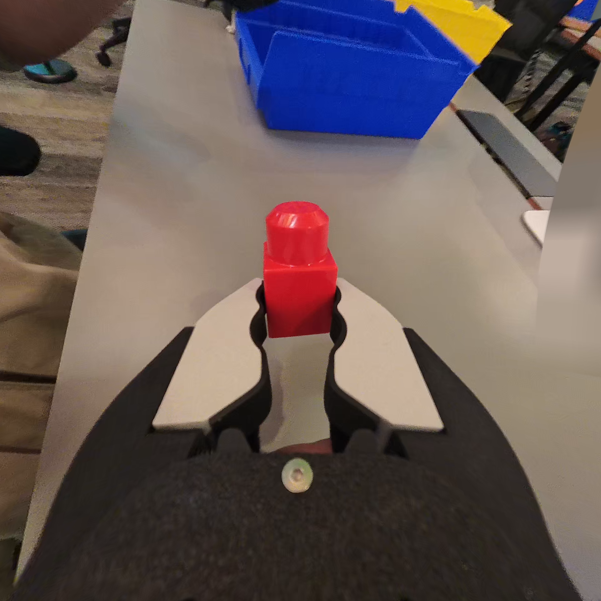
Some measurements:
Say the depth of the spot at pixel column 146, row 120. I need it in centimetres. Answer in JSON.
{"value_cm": 31.0}
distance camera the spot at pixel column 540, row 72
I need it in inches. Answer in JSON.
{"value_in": 119.1}
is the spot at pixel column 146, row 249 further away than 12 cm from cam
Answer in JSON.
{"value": true}
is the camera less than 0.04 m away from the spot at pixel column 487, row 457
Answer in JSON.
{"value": false}
